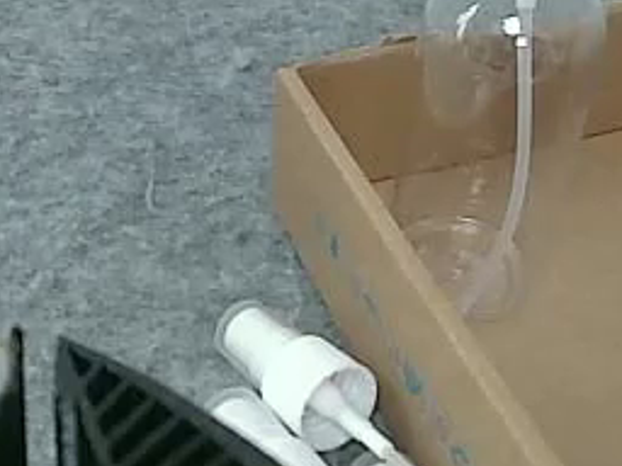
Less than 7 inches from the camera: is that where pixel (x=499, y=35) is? No.
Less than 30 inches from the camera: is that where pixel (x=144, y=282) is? Yes.
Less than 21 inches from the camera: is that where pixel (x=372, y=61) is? Yes.
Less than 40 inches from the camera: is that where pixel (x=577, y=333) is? Yes.
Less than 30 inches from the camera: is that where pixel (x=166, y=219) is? Yes.
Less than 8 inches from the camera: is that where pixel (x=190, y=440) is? Yes.
